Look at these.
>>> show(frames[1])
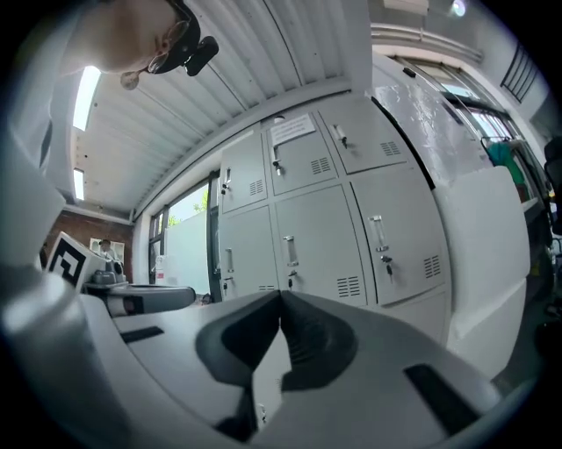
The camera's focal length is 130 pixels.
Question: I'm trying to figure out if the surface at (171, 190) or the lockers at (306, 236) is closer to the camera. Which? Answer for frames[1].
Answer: The lockers at (306, 236).

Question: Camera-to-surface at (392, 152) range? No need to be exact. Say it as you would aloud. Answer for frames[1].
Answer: Thirty-eight centimetres.

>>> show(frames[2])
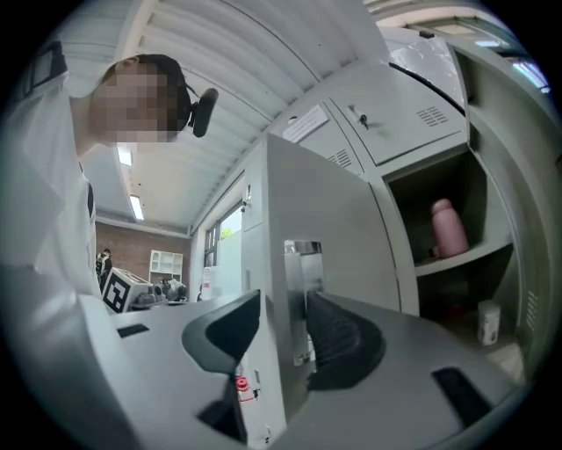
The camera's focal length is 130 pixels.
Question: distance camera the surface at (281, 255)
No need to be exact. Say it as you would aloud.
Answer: Eleven centimetres.

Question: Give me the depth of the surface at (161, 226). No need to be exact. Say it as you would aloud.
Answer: Three hundred twenty-seven centimetres.

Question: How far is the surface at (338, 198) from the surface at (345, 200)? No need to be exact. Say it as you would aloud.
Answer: One centimetre.

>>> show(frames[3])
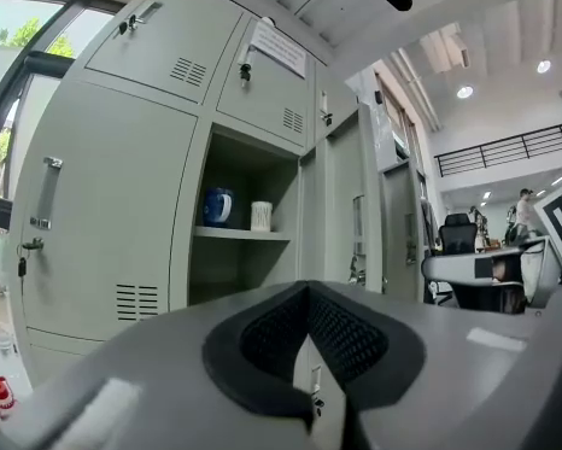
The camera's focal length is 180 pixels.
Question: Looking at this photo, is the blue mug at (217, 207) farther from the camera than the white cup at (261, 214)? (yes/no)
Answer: No.

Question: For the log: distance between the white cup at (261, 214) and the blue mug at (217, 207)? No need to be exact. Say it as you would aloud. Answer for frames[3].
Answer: Eleven centimetres.

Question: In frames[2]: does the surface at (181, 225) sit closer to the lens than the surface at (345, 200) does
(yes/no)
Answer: No.

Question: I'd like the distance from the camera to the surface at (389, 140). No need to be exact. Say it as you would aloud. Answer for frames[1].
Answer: Thirty-nine centimetres.

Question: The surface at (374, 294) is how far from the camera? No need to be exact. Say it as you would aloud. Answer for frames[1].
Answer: Thirty-four centimetres.

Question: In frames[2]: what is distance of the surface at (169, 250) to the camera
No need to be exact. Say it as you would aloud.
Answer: Three hundred thirty-six centimetres.

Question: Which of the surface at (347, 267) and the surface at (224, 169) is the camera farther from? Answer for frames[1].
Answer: The surface at (224, 169).

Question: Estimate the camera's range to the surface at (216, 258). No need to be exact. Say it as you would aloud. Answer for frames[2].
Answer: Two hundred eighty-two centimetres.

